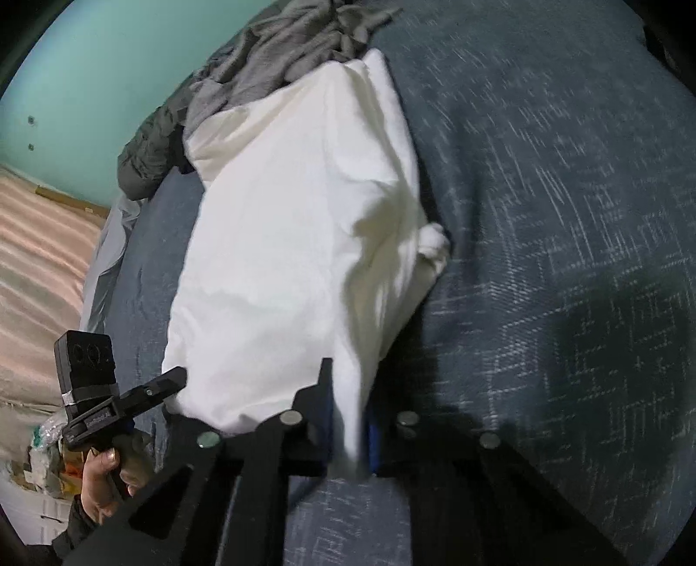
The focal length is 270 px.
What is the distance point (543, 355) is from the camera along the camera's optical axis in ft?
0.243

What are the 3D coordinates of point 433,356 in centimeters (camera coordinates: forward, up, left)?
(9.9, -2.4, -3.3)

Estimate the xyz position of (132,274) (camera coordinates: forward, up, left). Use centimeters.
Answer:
(60.7, 6.5, 64.9)

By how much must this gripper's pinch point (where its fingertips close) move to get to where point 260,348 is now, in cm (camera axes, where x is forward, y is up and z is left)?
(0.5, 0.9, 4.8)

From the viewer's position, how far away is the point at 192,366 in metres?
0.169

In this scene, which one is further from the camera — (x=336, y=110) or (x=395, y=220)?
(x=336, y=110)

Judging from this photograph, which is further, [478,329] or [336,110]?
[336,110]

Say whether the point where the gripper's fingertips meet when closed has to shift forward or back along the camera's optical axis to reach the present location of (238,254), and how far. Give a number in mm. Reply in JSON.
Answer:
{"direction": "forward", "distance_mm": 50}

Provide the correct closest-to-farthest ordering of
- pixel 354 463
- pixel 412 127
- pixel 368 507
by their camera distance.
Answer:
pixel 354 463
pixel 368 507
pixel 412 127

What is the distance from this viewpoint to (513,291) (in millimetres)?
87

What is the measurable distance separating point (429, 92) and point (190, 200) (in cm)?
42.4

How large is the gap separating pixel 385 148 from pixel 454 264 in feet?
0.234

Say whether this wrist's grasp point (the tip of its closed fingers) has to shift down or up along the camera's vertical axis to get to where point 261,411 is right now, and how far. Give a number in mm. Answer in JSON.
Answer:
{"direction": "down", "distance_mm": 24}

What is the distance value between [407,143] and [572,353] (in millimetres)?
130

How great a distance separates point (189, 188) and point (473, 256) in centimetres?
53.1

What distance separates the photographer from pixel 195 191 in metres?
0.394

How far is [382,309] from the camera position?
9.6 centimetres

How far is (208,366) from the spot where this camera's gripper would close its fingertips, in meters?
0.097

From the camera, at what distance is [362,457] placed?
0.076 meters

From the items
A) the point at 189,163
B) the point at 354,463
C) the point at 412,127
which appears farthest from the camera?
the point at 189,163

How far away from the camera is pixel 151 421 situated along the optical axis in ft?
0.897

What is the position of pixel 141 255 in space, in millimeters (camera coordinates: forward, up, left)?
(575, 113, 580)

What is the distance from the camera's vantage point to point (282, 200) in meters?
0.166

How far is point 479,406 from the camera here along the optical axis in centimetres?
8.3

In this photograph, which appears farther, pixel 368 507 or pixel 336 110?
pixel 336 110

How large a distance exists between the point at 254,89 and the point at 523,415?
397 millimetres

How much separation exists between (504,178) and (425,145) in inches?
2.00
